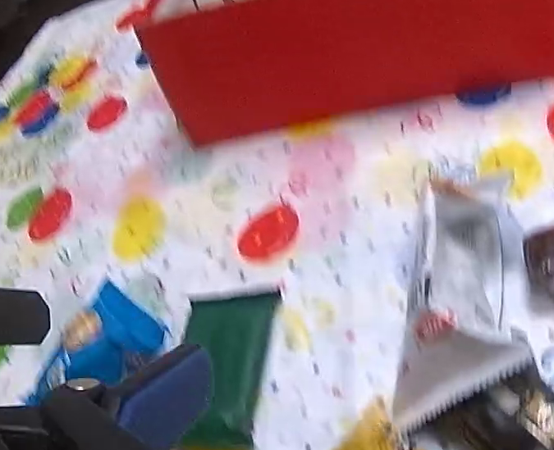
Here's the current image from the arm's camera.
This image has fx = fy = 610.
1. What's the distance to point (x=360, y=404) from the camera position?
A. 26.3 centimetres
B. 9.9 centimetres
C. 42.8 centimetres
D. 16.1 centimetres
A
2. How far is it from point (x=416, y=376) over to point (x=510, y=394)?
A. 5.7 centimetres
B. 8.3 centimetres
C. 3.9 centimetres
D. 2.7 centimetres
C
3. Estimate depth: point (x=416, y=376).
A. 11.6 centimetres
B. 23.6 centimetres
B
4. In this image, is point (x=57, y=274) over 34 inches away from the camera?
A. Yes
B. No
B
